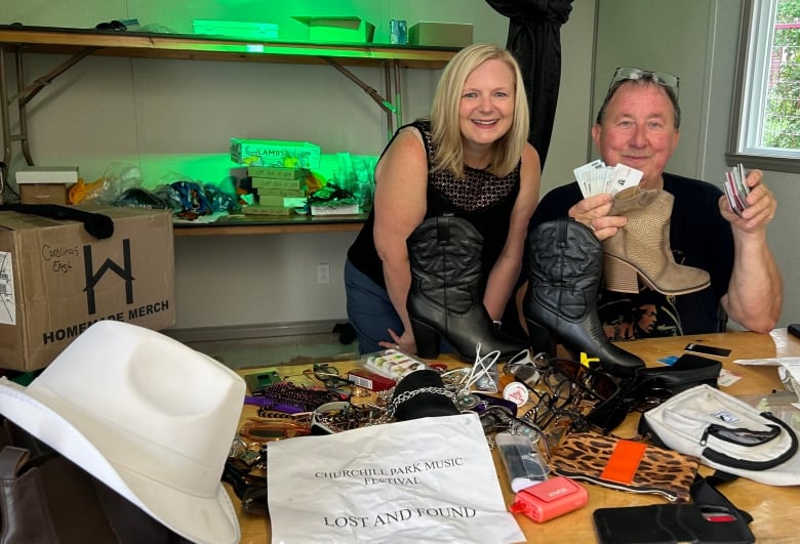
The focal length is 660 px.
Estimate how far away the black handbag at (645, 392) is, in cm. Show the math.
Edge pixels: (585, 418), (719, 361)
Real size ≈ 27.7 cm
Size in the image = sqrt((719 - 585)^2 + (418 - 361)^2) = 146 px
Distance = focal length * real size / size in the image = 660 * 27.7 / 146 = 125.2 cm
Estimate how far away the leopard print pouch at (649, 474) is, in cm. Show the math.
Edge pixels: (556, 449), (692, 483)
Real size ≈ 21.5 cm
Size in the image = sqrt((692 - 556)^2 + (483 - 449)^2) = 140 px
Distance = focal length * real size / size in the image = 660 * 21.5 / 140 = 101.4 cm
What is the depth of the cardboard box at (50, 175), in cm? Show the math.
Edge pixels: (14, 176), (78, 176)
Real size ≈ 29.5 cm
Size in the image = 78 - 14 = 64 px
Distance = focal length * real size / size in the image = 660 * 29.5 / 64 = 304.2 cm
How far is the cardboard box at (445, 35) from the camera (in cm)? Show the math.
Edge pixels: (408, 33), (473, 36)
Real size ≈ 33.5 cm
Size in the image = sqrt((473 - 408)^2 + (36 - 33)^2) = 65 px
Distance = focal length * real size / size in the image = 660 * 33.5 / 65 = 340.2 cm
